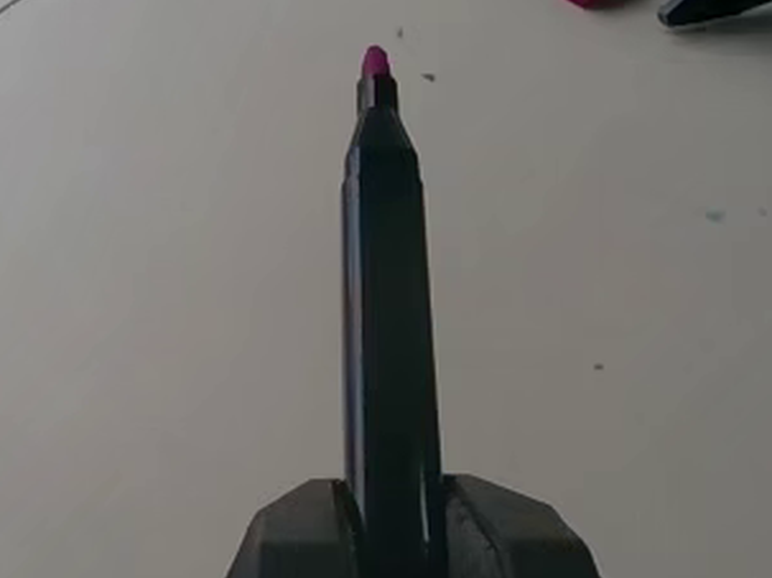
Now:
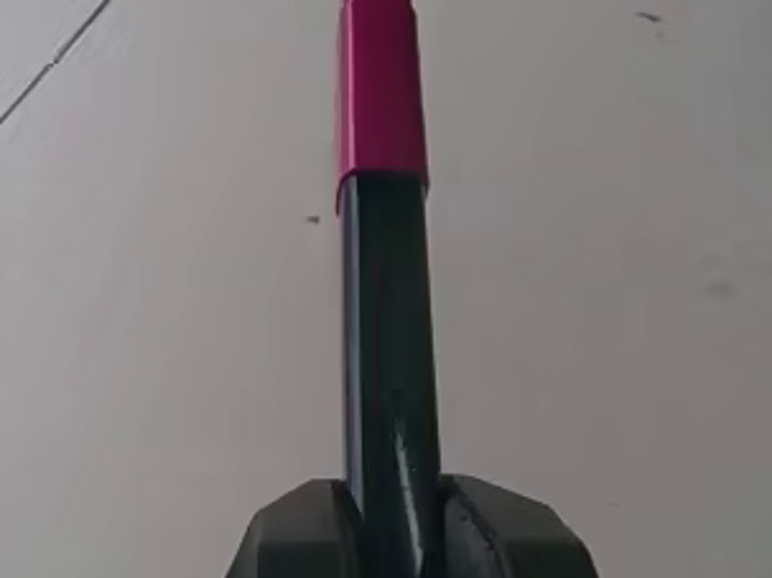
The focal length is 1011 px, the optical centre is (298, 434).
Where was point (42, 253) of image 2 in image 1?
[95, 71]
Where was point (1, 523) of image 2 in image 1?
[24, 286]
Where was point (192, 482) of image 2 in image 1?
[209, 279]
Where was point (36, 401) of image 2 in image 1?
[72, 192]
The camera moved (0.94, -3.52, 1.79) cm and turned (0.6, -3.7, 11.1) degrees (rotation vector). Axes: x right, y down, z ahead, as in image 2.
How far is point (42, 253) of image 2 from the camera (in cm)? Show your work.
In image 1: (95, 71)
Lens distortion: small
With the camera's turn undone = (95, 71) rotated by (-0.6, 3.7, -11.1) degrees = (99, 126)
Shift in y = 126 - 253 = -127 px
Pixels from centre = 126 - 434 = -308 px
Depth = (focal length * move down - pixels from centre * move ahead) / shift = (1011 * (-3.52) - (-308) * 1.79) / (-127) = (-3558.72 - (-551.32)) / (-127) = -3007.4 / (-127) = 23.7 cm
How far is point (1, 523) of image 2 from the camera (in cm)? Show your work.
In image 1: (24, 286)
Lens distortion: small
With the camera's turn undone = (24, 286) rotated by (-0.6, 3.7, -11.1) degrees = (71, 347)
Shift in y = 347 - 523 = -176 px
Pixels from centre = 347 - 434 = -87 px
Depth = (focal length * move down - pixels from centre * move ahead) / shift = (1011 * (-3.52) - (-87) * 1.79) / (-176) = (-3558.72 - (-155.73)) / (-176) = -3402.99 / (-176) = 19.3 cm
